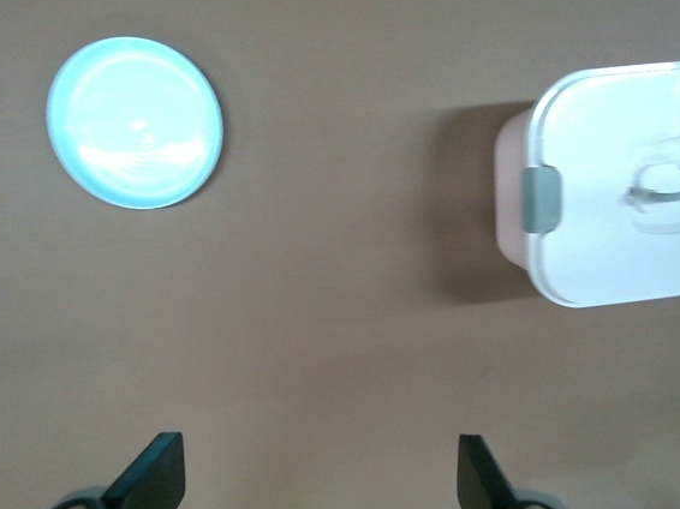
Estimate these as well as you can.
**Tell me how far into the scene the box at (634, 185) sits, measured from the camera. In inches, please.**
18.4 in

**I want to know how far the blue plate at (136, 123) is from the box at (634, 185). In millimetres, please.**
544 mm

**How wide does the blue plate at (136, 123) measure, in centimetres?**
19.1 cm

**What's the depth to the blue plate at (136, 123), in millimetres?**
531 mm

